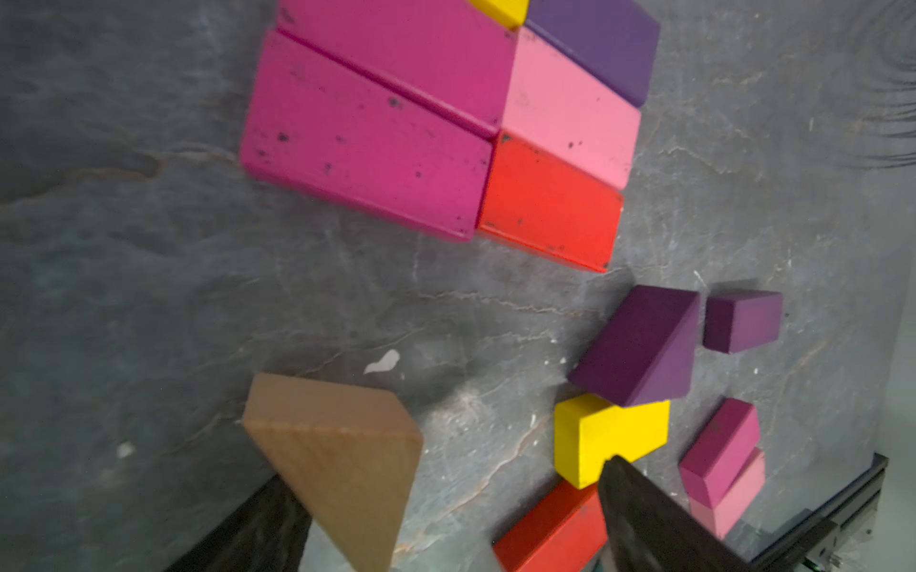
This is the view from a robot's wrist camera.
In the wrist view, the vertical jog that puts the tool tip in line with the tan wedge at <341, 455> is 25 millimeters up.
The left/right displacement of the tan wedge at <341, 455> relative to the tool tip is 25 millimeters to the left.
